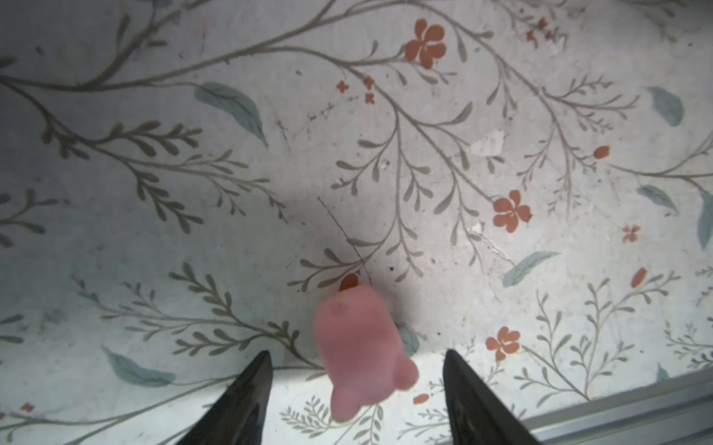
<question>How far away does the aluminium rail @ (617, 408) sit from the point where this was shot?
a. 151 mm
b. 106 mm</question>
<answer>a. 151 mm</answer>
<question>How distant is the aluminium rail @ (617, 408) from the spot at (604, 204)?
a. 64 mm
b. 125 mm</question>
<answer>b. 125 mm</answer>
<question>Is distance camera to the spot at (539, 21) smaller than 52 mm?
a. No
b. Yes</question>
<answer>a. No</answer>
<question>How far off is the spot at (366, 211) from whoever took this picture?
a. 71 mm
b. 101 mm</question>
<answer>b. 101 mm</answer>
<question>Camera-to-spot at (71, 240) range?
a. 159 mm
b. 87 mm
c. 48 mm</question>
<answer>b. 87 mm</answer>
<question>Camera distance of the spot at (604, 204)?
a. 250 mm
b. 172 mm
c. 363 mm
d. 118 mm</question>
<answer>d. 118 mm</answer>
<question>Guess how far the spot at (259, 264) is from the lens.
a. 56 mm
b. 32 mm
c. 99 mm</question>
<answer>c. 99 mm</answer>
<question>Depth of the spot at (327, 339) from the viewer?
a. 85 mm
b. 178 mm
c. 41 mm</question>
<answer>a. 85 mm</answer>
